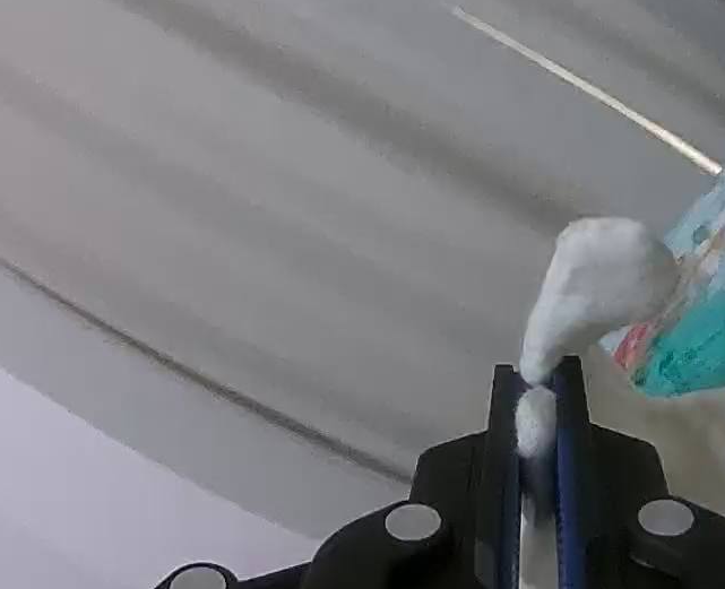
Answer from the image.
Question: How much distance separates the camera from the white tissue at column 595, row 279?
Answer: 0.12 m

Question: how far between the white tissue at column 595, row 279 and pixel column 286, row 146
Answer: 1.28 m

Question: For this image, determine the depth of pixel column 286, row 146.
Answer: 1.35 m

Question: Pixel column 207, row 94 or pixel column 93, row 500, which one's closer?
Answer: Pixel column 207, row 94

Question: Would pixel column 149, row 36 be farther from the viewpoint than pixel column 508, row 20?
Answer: Yes

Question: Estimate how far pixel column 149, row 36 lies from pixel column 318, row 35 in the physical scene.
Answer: 0.36 m

